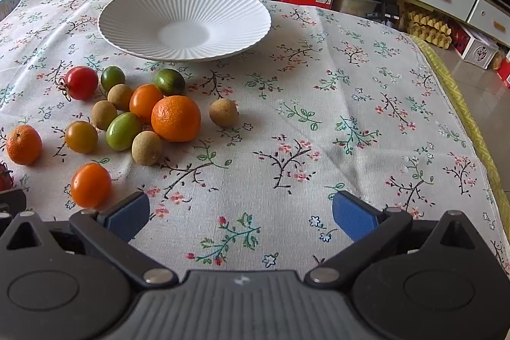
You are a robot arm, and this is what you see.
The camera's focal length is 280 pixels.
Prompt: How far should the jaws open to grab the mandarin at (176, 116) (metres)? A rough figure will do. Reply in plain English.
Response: Width-wise, the mandarin at (176, 116) comes in at 0.04 metres.

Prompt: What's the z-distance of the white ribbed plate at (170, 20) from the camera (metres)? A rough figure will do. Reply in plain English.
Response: The estimated depth of the white ribbed plate at (170, 20) from the camera is 0.36 metres.

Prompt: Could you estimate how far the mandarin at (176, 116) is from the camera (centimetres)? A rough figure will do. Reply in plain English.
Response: From the viewpoint of this photo, the mandarin at (176, 116) is 21 centimetres away.

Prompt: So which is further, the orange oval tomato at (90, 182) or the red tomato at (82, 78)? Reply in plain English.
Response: Of the orange oval tomato at (90, 182) and the red tomato at (82, 78), the more remote from the camera is the red tomato.

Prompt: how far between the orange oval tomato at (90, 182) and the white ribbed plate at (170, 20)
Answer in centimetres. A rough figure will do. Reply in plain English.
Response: The orange oval tomato at (90, 182) and the white ribbed plate at (170, 20) sit about 26 centimetres from each other.

